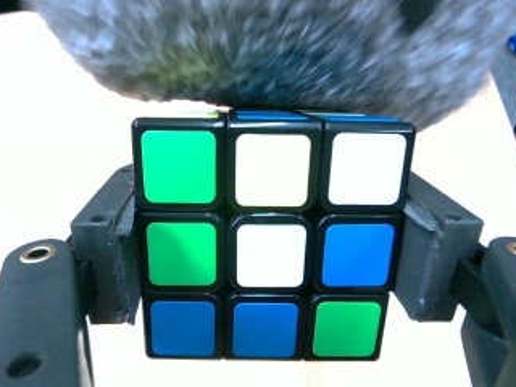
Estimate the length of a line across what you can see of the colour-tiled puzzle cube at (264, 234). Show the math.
Physical size ≈ 6.2 cm
Opposite edges: (139, 234), (400, 234)
Size in the image = 400 - 139 = 261 px
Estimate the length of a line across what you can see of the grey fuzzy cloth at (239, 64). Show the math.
Physical size ≈ 10.4 cm
Opposite edges: (81, 64), (487, 64)
Size in the image = 487 - 81 = 406 px
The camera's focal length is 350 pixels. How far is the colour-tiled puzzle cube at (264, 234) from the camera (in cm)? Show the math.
Depth = focal length · physical size / size in the image = 350 · 6.2 / 261 = 8.3 cm
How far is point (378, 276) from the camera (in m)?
0.09
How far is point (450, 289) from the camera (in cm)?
7.6
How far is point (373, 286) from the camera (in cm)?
8.6
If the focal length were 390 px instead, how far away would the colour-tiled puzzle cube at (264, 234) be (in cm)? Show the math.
Depth = focal length · physical size / size in the image = 390 · 6.2 / 261 = 9.3 cm
